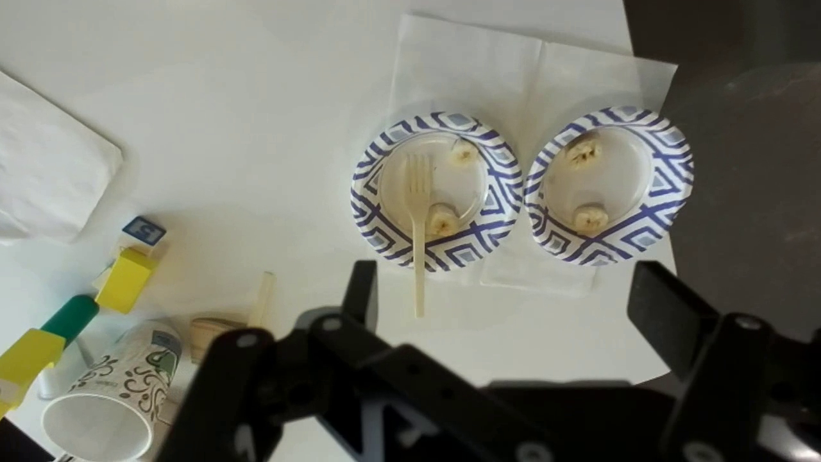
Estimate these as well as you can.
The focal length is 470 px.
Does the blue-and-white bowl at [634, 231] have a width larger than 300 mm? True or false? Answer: False.
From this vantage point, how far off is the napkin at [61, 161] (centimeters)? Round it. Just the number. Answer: 41
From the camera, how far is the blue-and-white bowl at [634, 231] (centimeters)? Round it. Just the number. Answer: 45
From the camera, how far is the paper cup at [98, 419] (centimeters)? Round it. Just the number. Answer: 42
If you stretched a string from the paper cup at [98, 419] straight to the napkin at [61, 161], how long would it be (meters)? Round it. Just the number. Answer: 0.23
